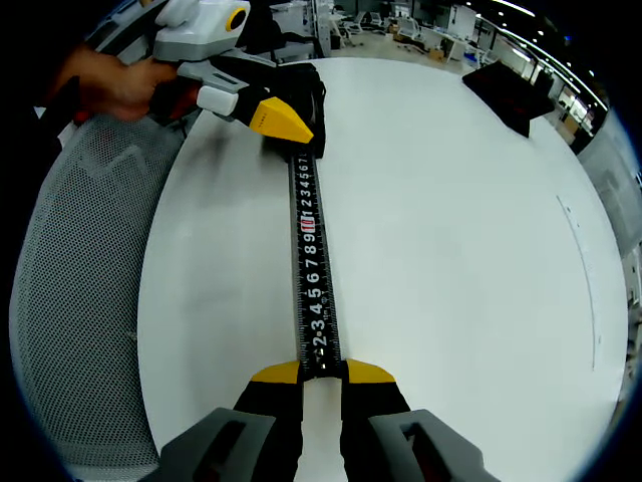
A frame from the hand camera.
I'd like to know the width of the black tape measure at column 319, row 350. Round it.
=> 0.02 m
